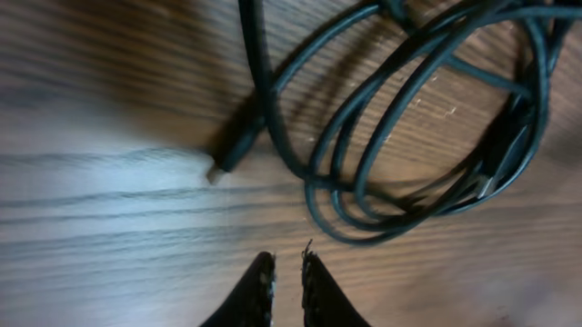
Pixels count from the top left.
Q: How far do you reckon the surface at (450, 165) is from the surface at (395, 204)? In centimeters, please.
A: My estimate is 3.5 centimeters.
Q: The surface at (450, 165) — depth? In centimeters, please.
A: 15.3 centimeters.
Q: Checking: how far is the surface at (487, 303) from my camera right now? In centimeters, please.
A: The depth is 27.9 centimeters.
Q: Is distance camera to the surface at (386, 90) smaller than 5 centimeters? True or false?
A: false
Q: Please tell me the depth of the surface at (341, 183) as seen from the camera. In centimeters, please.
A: That's 12.8 centimeters.
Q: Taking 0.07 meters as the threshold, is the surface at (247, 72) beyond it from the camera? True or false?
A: true
